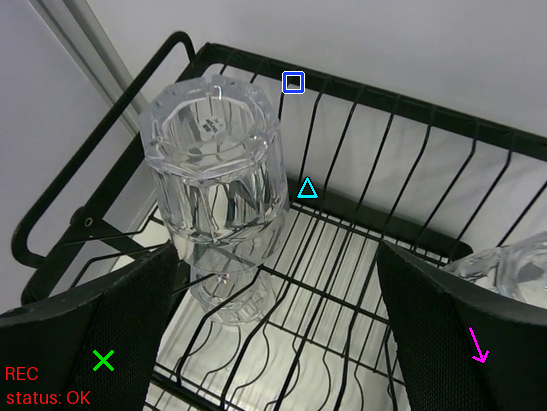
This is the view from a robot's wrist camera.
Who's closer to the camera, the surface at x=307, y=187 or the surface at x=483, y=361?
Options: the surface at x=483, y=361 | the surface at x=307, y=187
the surface at x=483, y=361
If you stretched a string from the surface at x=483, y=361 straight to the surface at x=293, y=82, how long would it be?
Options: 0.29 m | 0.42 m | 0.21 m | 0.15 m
0.21 m
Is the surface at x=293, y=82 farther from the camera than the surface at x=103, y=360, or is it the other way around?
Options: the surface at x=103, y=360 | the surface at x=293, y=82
the surface at x=293, y=82
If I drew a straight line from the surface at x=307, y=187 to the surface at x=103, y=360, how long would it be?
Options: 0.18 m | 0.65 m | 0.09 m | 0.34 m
0.34 m
